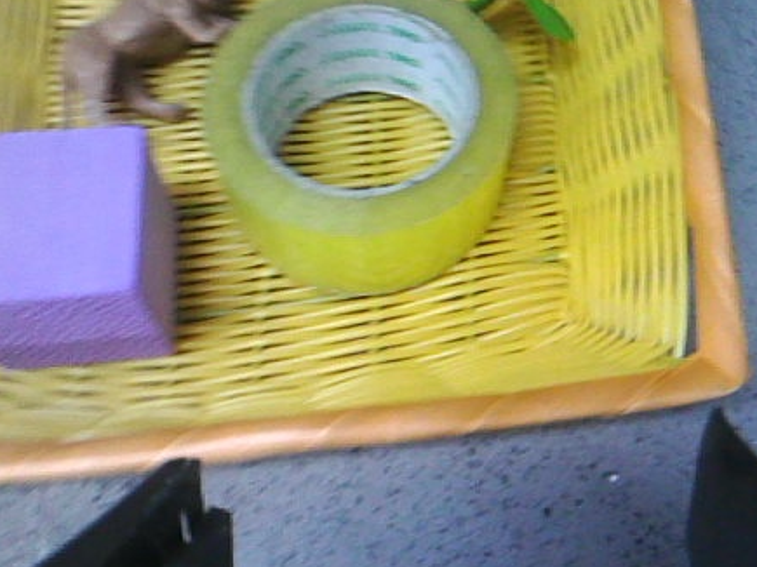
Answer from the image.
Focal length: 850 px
**how far sideways is the yellow basket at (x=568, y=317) from the tool tip
Tell me briefly.**
4.4 cm right, approximately.

**how far sideways is the tape roll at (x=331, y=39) from the tool tip
Tell me briefly.**
4.5 cm left, approximately.

**how far sideways is the purple sponge block from the tool tip
Tell me briefly.**
12.2 cm left, approximately.

**Report the distance the purple sponge block lies ahead of the fingertips along the gripper's heading. Tell me briefly.**
15.4 cm or so.

**Teleop check: in the wrist view, should I jog up or down to line up with the tape roll, and how far? Answer in a sentence.**
Go 4.2 cm up.

